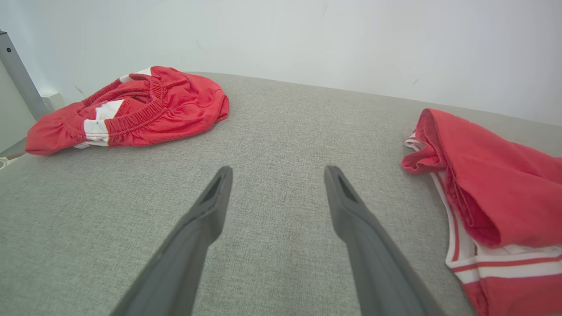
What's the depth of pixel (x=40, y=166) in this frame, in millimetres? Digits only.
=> 228
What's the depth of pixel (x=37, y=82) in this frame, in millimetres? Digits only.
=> 728
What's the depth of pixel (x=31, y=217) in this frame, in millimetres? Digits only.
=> 184
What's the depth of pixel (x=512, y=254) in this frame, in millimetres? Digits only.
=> 167
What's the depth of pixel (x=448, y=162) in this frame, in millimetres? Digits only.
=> 214
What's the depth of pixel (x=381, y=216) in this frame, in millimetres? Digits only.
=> 205
